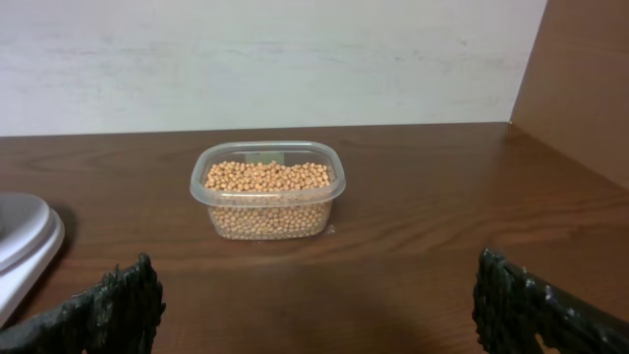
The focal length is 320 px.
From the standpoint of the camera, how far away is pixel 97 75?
512 millimetres

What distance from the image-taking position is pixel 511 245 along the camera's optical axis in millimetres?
352

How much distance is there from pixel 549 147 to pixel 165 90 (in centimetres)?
69.6

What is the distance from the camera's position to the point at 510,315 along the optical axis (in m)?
0.073

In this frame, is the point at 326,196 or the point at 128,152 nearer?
the point at 326,196

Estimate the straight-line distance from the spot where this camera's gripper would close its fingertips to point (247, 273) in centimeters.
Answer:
23.2

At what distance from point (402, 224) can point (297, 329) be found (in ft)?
0.594

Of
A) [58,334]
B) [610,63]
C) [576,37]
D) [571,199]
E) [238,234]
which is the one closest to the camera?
[58,334]

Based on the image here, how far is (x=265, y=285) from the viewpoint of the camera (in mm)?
299

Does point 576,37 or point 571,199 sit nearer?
point 571,199

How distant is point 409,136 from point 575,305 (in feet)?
1.867

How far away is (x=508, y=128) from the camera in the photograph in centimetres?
65.6

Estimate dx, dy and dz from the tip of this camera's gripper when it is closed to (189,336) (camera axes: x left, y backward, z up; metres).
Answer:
(0.098, -0.159, -0.094)

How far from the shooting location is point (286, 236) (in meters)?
0.344

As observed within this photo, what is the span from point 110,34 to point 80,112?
5.75 inches

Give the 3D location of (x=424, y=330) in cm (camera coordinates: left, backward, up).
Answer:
(-9.3, -26.1, -12.8)

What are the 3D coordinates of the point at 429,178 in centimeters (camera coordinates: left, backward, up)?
(-17.6, -47.3, -0.5)

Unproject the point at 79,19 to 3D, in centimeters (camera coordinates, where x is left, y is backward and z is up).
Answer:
(34.6, -47.0, 23.3)

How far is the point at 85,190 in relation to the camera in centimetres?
42.7

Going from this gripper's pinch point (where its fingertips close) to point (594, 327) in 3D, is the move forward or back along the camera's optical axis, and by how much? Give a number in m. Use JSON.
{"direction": "back", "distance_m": 0.038}

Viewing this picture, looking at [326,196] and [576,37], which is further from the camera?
[576,37]

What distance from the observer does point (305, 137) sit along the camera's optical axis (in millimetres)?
588

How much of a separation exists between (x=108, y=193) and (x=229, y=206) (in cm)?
23.2

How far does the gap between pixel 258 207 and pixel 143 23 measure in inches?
15.06

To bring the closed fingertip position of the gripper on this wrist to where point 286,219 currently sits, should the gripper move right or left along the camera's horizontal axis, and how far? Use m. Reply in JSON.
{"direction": "left", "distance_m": 0.025}

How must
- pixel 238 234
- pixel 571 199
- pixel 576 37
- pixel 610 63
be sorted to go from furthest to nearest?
pixel 576 37 → pixel 610 63 → pixel 571 199 → pixel 238 234

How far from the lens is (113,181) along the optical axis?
447 mm
